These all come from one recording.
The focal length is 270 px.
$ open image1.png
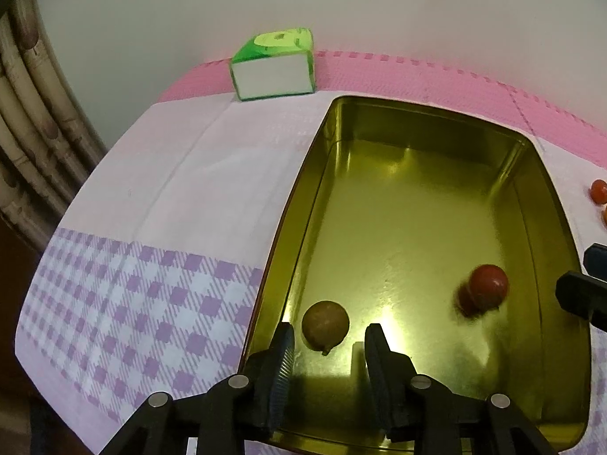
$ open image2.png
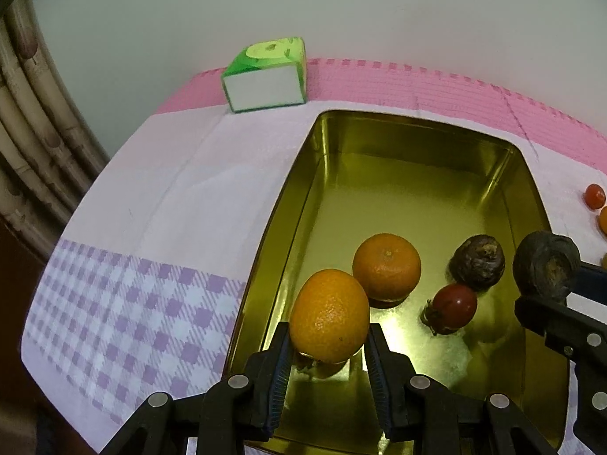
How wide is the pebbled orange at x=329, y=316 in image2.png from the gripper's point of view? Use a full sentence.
From the image, the width of the pebbled orange at x=329, y=316 in image2.png is estimated at 3.1 centimetres.
